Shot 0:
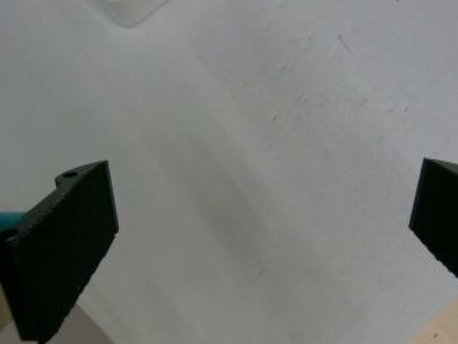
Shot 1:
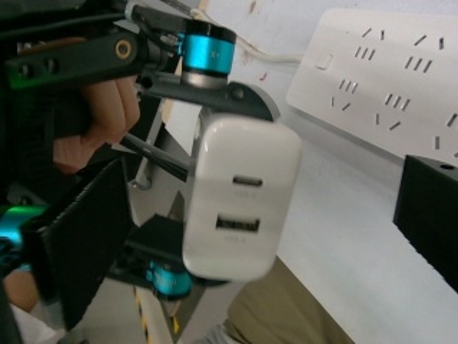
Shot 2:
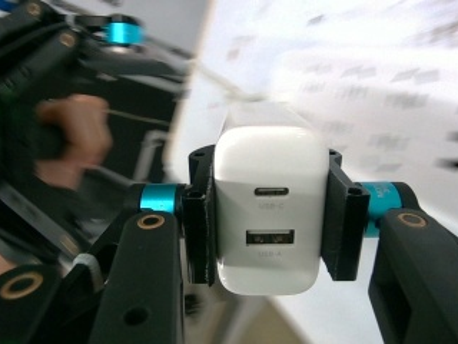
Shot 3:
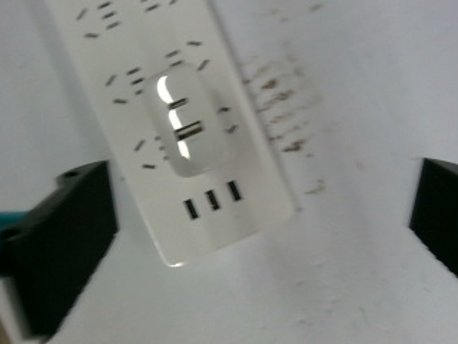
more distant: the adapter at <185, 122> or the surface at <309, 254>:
The surface at <309, 254>
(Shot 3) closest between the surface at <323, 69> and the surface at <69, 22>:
The surface at <69, 22>
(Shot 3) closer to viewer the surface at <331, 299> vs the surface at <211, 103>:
The surface at <211, 103>
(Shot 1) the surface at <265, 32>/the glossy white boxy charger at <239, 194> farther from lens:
The surface at <265, 32>
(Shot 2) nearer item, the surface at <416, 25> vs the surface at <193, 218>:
The surface at <193, 218>
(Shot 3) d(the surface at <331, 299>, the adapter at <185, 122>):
15.9 cm
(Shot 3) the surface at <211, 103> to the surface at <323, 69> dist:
8.7 cm
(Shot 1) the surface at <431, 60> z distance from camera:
18.6 cm
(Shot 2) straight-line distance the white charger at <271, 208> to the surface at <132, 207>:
4.0 cm
